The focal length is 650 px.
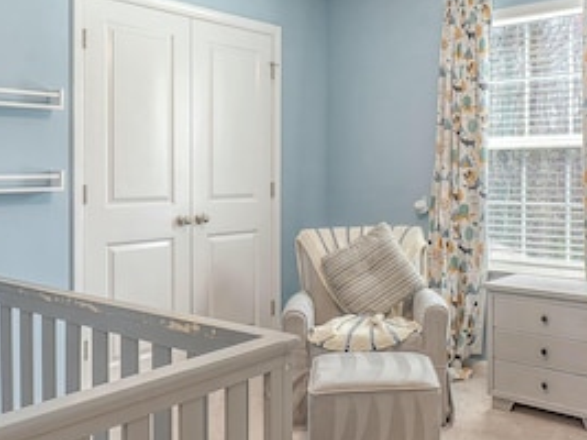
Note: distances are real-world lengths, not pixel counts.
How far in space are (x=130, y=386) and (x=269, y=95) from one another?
3.25 metres

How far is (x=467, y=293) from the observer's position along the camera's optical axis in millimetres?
3650

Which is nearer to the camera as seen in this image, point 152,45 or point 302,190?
point 152,45

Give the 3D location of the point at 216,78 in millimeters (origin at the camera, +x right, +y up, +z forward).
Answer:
(-419, 820, 3798)

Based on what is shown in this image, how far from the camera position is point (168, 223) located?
3627mm

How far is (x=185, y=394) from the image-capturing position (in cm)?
107

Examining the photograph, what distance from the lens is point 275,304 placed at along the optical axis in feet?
13.8

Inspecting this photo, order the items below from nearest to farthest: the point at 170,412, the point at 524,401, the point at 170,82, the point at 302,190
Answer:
the point at 170,412, the point at 524,401, the point at 170,82, the point at 302,190

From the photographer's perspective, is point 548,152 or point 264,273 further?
point 264,273

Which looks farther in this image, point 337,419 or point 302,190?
point 302,190

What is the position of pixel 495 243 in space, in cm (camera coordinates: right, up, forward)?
(120, -14, 370)

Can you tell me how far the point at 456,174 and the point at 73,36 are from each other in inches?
82.3

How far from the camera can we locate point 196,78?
3699 millimetres

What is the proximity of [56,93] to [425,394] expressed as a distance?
2.08m

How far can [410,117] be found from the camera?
396cm

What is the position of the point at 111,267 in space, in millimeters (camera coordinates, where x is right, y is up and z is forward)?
(-872, -224, 3414)

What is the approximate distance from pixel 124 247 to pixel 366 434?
1.61 meters

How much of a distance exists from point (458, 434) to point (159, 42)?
8.04 ft

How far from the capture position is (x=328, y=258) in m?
3.33

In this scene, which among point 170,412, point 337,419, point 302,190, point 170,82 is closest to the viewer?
point 170,412

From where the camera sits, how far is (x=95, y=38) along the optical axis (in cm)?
327

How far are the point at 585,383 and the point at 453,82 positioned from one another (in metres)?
1.78

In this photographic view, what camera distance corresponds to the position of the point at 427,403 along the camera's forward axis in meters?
2.49
